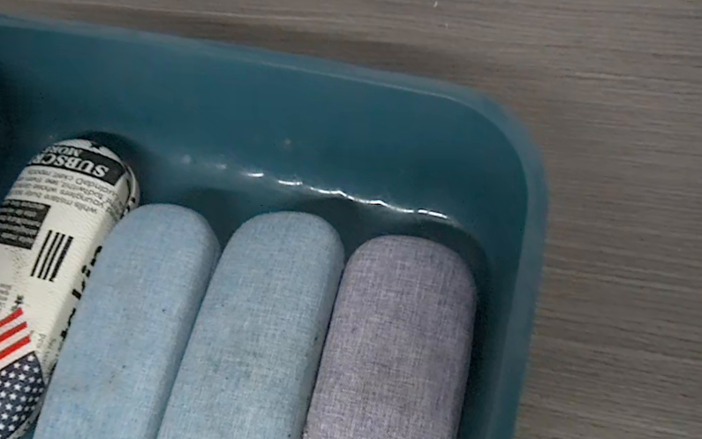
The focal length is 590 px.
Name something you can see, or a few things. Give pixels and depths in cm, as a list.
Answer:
- glossy smooth plastic tray (350, 105): 27.3 cm

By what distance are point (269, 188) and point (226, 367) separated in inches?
4.32

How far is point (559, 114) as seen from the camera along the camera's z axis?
0.34 m

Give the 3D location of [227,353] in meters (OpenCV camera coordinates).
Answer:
(-0.052, 0.053, 0.241)

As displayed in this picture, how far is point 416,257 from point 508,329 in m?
0.06

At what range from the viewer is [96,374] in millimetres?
250

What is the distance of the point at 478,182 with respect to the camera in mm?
266

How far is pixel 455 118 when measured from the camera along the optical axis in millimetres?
256

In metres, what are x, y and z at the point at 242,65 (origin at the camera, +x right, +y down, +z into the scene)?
(-0.049, -0.061, 0.275)

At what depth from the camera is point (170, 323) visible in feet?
0.84

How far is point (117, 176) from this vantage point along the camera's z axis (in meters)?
0.31

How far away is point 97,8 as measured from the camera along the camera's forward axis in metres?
0.42

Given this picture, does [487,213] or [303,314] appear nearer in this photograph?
[303,314]

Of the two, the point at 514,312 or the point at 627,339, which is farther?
the point at 627,339

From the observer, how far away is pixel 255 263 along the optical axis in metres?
0.26

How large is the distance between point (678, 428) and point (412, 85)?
0.18 m

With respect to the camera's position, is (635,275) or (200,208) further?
(200,208)

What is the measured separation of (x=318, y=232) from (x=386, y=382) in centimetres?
7.3
